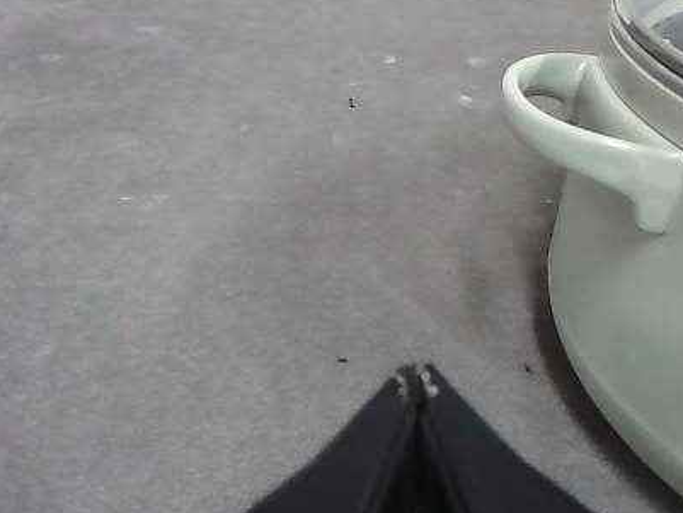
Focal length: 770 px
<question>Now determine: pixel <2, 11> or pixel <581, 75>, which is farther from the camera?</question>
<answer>pixel <2, 11></answer>
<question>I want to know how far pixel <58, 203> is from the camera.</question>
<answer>408 millimetres</answer>
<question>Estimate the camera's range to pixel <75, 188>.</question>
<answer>420 millimetres</answer>
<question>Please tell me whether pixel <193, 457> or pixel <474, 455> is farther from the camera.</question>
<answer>pixel <193, 457></answer>
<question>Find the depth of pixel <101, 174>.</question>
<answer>432 millimetres</answer>
